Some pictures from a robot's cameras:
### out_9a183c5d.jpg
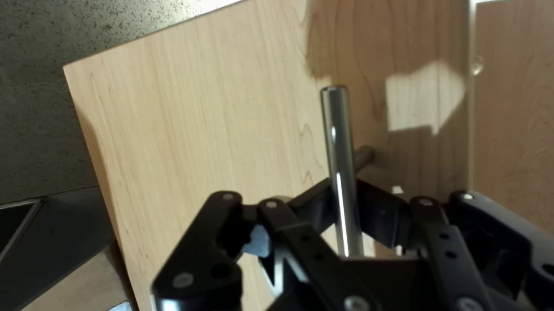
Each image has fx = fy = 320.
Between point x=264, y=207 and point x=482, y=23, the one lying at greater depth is point x=482, y=23.
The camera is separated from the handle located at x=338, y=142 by five inches.
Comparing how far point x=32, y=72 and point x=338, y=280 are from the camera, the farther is point x=32, y=72.
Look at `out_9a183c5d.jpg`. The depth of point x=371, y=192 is five inches.
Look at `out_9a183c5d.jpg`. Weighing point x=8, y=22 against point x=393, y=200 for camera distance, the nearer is point x=393, y=200.
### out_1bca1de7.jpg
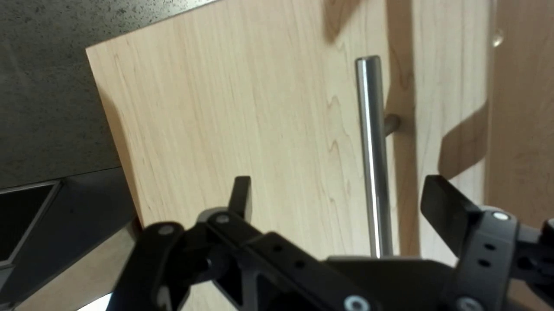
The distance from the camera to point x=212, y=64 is thirteen inches.
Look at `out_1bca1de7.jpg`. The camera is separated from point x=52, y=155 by twenty-seven inches.
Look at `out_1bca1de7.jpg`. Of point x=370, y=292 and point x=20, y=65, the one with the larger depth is point x=20, y=65.
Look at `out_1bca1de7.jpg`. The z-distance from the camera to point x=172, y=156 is fifteen inches.
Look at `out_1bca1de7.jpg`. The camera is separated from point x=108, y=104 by fifteen inches.
